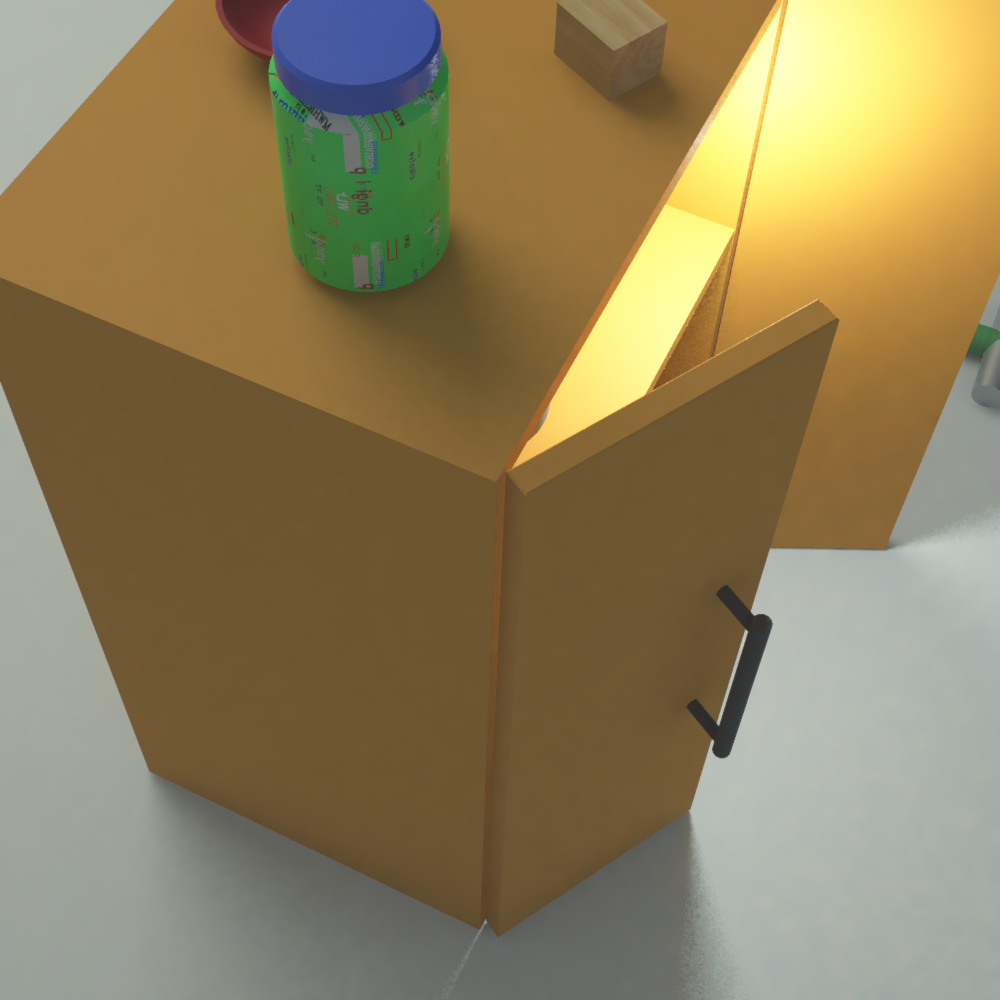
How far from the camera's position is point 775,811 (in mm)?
1142

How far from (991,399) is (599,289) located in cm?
72.1

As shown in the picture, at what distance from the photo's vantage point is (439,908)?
43.08 inches

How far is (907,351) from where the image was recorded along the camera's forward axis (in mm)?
1056

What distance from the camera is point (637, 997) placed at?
3.509 ft

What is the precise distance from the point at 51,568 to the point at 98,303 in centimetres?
58.7

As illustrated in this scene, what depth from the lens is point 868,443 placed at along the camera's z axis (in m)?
1.14

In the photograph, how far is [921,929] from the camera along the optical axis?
1098mm

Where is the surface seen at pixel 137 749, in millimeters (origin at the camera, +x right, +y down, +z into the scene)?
(-255, 175, 1157)

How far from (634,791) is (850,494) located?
0.30m

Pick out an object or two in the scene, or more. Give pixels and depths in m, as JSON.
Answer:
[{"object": "block", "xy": [610, 42], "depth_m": 0.740}]

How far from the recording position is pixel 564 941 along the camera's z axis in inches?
42.86

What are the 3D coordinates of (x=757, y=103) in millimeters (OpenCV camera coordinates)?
(136, -210, 873)

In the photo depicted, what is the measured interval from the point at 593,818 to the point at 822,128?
17.03 inches

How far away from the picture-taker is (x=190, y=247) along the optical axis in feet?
2.32

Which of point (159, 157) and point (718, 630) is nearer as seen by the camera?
point (159, 157)

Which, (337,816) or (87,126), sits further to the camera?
(337,816)
